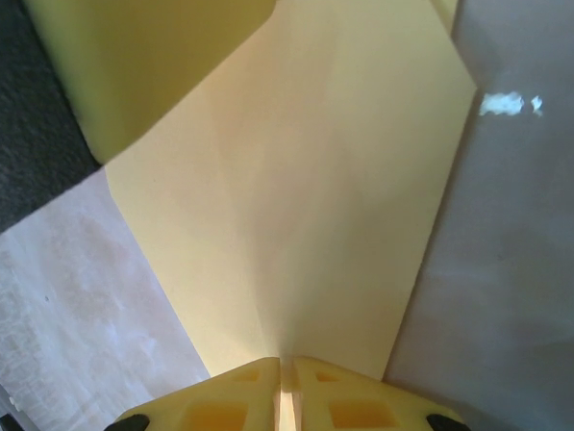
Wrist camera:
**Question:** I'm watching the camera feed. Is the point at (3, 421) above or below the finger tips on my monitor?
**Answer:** Below

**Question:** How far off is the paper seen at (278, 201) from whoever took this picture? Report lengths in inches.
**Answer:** About 3.1 in

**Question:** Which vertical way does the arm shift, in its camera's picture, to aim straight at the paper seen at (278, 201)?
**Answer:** Up

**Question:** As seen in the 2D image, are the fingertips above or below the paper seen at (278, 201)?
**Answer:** Below

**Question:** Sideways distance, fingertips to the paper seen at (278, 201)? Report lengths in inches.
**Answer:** Left 0.1 in

